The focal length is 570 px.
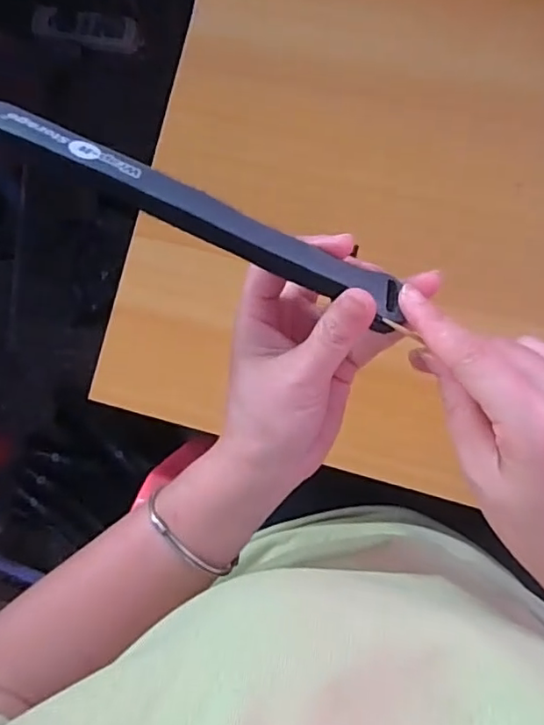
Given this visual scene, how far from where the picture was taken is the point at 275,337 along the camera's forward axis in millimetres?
274

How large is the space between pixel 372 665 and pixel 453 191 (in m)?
0.28

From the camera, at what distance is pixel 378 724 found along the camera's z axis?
210mm

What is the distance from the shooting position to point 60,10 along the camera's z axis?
0.94 metres

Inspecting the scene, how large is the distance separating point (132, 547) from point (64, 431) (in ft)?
2.15

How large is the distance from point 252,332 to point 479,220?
0.19 metres

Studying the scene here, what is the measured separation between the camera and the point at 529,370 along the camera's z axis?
0.23 m

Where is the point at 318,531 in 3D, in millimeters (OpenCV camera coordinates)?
(33, 116, 418)

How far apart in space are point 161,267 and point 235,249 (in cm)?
18.1

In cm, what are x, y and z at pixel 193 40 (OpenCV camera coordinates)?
(-5.9, -24.5, 40.6)

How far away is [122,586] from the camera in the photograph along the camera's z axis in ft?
1.01

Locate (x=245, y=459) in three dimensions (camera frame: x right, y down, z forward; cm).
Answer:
(-1.2, 4.3, 27.2)

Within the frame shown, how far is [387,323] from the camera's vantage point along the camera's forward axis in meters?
0.26

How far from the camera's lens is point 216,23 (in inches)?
15.99

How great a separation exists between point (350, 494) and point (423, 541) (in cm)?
12.5

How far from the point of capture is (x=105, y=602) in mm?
310

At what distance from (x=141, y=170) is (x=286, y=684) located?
20.2 centimetres

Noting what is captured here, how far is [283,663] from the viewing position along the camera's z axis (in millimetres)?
213
